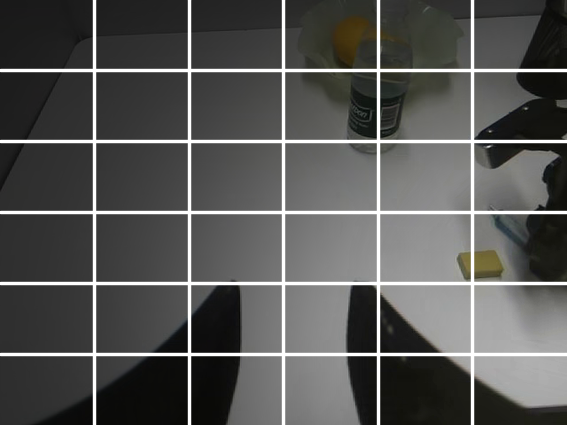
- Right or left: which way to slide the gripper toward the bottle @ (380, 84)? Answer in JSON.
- {"answer": "right"}
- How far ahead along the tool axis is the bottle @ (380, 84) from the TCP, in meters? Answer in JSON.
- {"answer_m": 0.342}
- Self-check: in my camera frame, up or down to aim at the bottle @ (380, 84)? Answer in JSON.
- {"answer": "up"}
